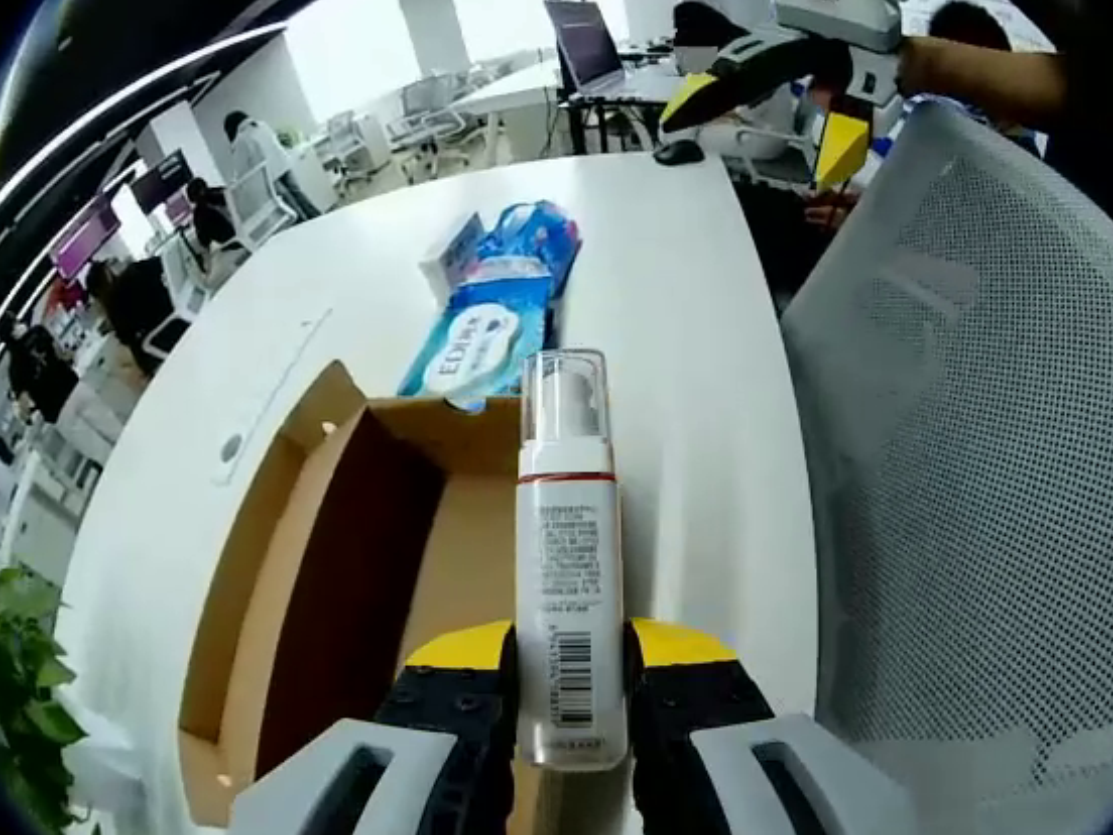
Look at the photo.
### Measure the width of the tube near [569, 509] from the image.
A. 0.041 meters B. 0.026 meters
B

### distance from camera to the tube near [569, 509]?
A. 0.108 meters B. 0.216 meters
A

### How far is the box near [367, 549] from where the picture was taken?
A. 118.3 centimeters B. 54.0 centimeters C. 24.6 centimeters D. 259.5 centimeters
C

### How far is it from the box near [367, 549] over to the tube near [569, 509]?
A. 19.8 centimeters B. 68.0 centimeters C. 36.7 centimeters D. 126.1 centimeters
A

